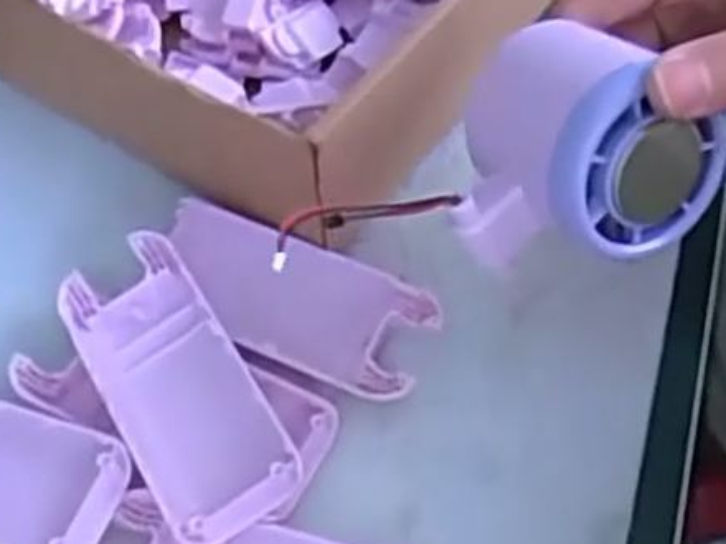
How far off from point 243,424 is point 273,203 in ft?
0.280

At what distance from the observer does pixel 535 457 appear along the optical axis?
39.0 cm

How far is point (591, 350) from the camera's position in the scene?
400mm

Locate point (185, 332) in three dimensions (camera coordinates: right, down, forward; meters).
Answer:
(-0.057, 0.019, 0.389)

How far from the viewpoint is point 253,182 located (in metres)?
0.411

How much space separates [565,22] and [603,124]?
5.0 centimetres

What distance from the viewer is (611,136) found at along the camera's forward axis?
0.297 metres

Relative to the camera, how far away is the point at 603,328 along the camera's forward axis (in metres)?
0.401

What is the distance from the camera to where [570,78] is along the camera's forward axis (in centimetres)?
33.5

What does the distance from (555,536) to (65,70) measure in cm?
24.0

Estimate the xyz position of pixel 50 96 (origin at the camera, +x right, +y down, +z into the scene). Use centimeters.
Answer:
(-12.1, -6.9, 46.9)

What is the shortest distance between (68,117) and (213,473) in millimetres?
179

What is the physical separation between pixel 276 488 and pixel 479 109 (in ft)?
0.419

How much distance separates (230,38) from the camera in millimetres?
450

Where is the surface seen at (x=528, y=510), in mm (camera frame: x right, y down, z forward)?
(54, 77, 382)

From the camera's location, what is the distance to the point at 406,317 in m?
0.402

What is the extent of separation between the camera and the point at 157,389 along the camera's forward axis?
1.263ft
